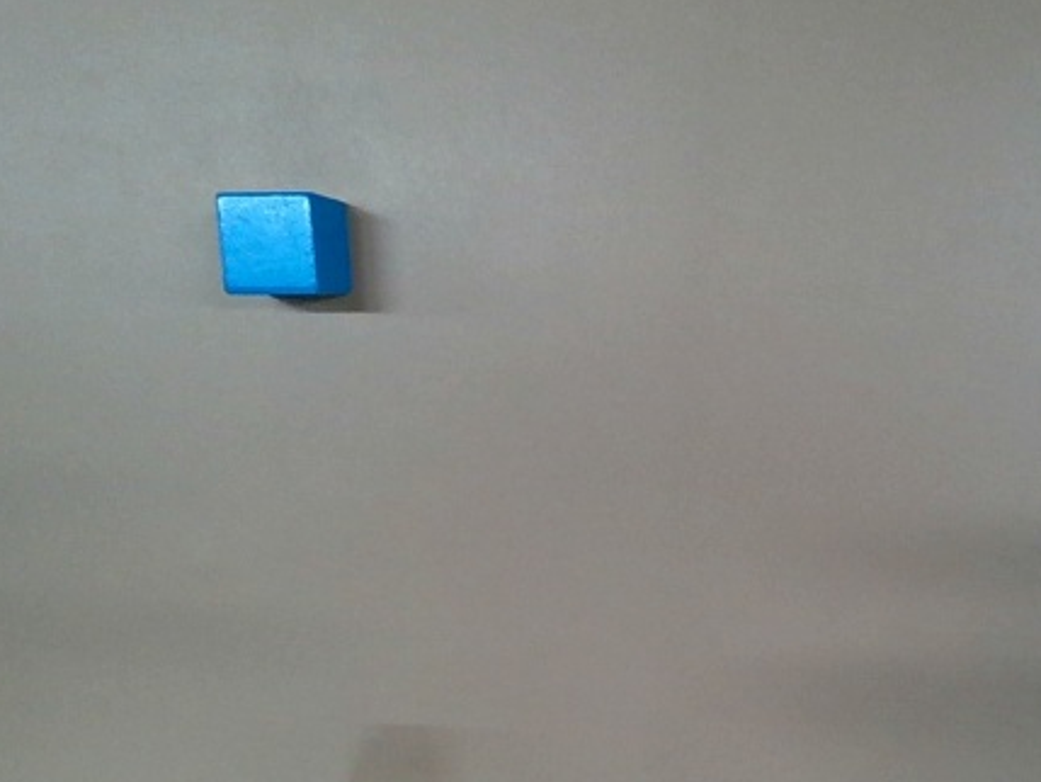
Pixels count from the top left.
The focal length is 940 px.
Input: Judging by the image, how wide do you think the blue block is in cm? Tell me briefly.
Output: Looks like 7 centimeters.
